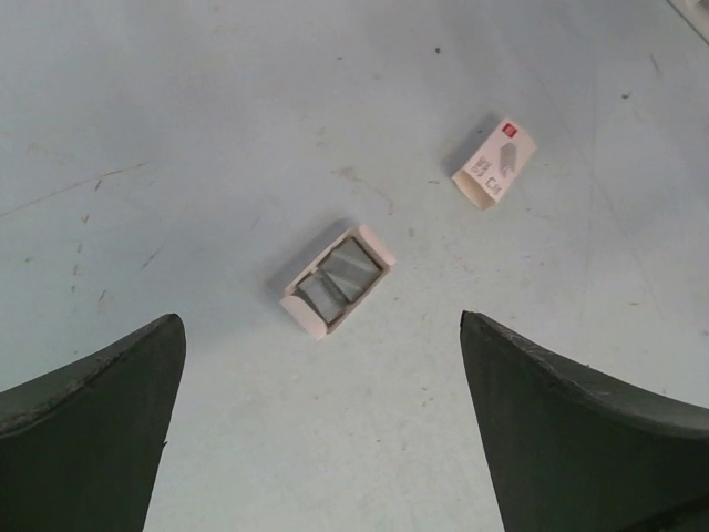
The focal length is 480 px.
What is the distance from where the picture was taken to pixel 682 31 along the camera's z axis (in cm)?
40.6

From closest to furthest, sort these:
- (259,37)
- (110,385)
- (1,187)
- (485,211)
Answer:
(110,385) → (1,187) → (259,37) → (485,211)

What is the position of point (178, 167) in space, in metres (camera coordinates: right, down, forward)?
(-0.096, -0.053, 0.254)

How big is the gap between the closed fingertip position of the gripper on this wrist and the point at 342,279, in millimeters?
116

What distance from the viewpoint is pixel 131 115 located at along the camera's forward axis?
251 millimetres

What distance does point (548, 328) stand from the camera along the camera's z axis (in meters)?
0.308

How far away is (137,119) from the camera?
252mm

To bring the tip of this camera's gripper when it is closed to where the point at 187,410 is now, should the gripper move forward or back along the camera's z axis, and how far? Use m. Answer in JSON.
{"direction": "forward", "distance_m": 0.083}

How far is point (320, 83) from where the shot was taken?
11.47 inches

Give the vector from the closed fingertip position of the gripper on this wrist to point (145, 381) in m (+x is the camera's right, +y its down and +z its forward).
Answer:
(-0.041, 0.010, -0.036)

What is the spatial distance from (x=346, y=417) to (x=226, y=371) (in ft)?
0.225

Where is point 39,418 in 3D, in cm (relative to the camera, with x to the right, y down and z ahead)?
(-4.9, 2.4, 7.1)

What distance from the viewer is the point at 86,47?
0.251 metres

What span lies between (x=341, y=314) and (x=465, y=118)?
16.1 cm

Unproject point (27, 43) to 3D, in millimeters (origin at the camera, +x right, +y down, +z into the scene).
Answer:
(-174, -118, 241)

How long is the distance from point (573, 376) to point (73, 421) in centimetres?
9.4

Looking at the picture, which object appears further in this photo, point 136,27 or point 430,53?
point 430,53

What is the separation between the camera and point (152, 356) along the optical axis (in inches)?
4.64

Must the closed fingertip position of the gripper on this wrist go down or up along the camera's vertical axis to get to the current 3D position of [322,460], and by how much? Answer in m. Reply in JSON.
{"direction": "down", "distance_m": 0.084}

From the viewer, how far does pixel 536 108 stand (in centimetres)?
34.1

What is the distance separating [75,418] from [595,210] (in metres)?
0.344

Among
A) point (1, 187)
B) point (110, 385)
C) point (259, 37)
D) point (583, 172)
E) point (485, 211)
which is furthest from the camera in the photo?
point (583, 172)

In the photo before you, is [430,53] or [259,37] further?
[430,53]

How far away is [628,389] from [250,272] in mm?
198

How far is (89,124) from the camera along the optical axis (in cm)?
24.3

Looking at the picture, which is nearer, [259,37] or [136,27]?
[136,27]
